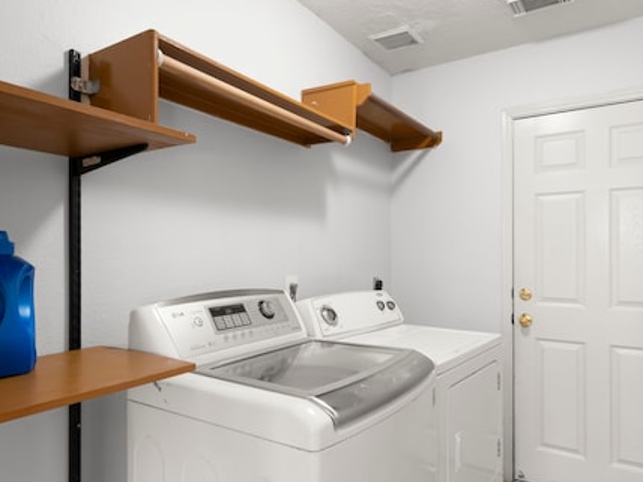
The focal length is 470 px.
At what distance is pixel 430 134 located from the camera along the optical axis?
2.83m

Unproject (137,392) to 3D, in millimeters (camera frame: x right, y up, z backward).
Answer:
(-521, -431, -1359)

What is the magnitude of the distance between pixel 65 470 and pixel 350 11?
220 cm

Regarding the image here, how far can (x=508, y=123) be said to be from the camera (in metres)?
2.72

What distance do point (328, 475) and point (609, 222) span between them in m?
2.15

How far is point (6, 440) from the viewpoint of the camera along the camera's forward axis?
3.98 feet

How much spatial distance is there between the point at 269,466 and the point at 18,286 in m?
0.70

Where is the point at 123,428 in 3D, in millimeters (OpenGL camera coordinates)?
(-613, -585, -1491)

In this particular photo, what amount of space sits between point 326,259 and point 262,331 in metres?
0.87

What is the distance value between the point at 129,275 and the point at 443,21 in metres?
1.96

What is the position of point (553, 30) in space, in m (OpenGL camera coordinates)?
(1.25, 1.13, -2.52)

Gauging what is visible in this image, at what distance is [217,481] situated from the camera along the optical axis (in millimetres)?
1164

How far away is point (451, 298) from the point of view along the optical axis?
2.89m

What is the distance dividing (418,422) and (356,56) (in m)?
2.10

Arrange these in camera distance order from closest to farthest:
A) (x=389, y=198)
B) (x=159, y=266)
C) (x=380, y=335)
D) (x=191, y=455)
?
(x=191, y=455) < (x=159, y=266) < (x=380, y=335) < (x=389, y=198)

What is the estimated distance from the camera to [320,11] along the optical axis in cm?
235

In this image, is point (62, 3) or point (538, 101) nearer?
point (62, 3)

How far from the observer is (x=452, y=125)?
2.91 meters

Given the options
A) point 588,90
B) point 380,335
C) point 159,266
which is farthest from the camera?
point 588,90

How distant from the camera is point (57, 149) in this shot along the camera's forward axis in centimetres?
129

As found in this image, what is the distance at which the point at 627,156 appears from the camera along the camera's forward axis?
7.90 feet

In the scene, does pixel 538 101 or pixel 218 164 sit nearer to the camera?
pixel 218 164

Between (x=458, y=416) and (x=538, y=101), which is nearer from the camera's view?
(x=458, y=416)
